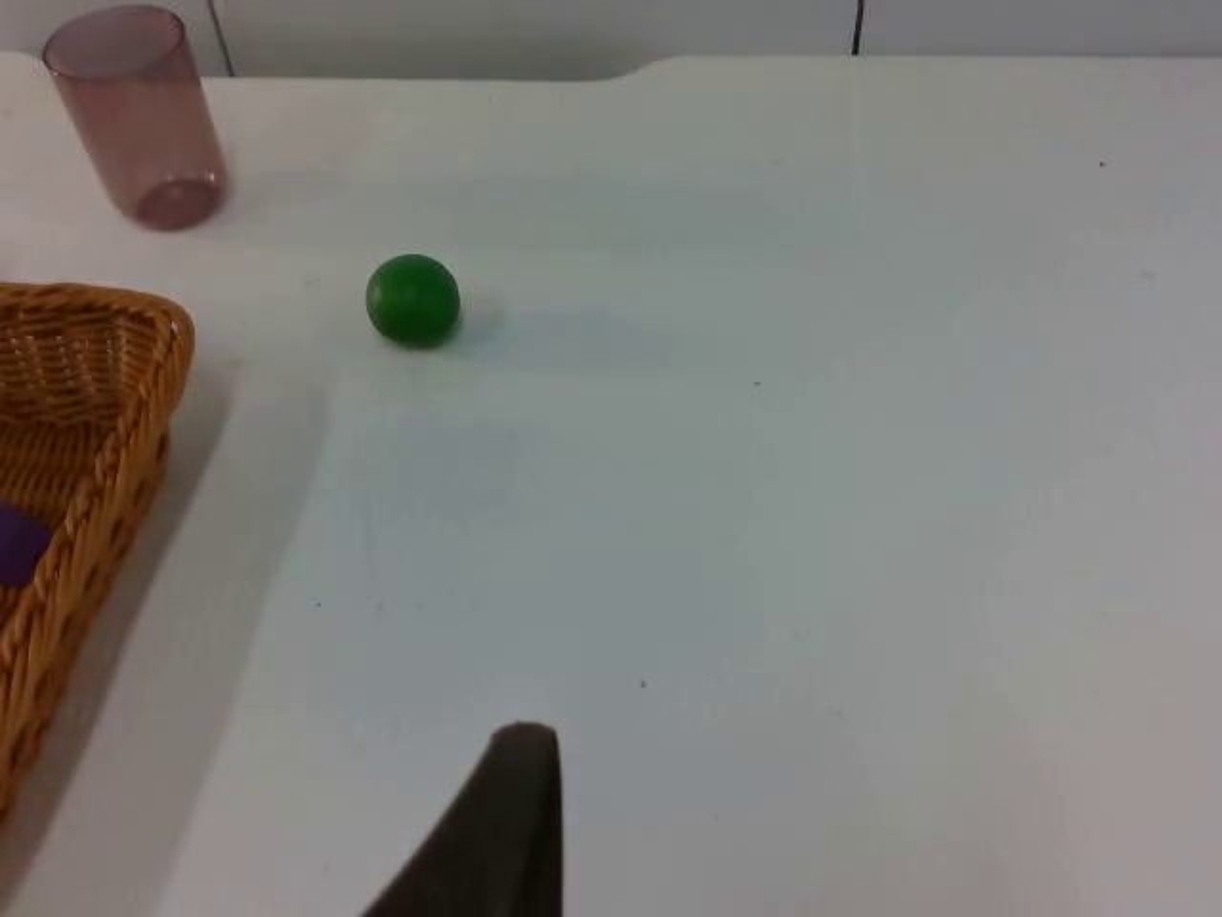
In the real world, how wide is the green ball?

45 millimeters or so.

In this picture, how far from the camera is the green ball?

551 millimeters, roughly.

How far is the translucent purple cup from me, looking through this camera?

The translucent purple cup sits about 596 millimeters away.

